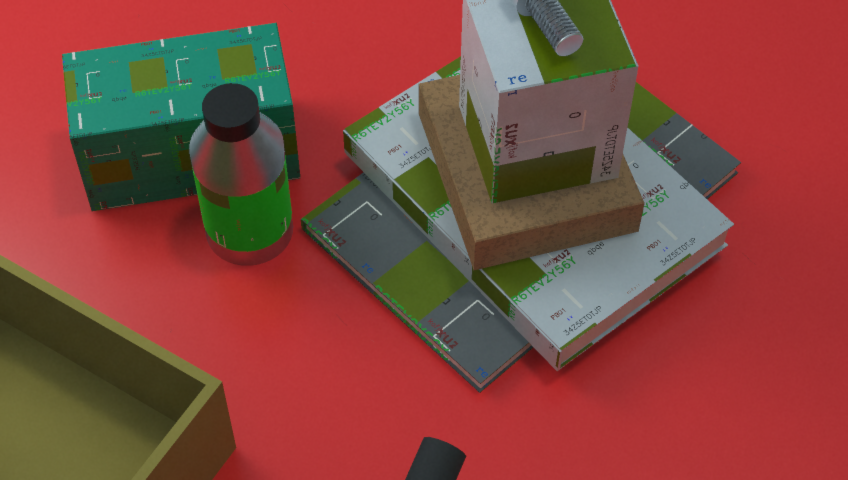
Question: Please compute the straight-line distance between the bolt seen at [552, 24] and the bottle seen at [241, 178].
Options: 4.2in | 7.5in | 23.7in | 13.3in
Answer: 7.5in

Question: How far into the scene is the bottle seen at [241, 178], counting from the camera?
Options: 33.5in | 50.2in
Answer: 33.5in

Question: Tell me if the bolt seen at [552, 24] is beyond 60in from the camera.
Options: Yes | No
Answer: No

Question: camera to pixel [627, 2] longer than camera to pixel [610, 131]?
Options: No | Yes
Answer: Yes

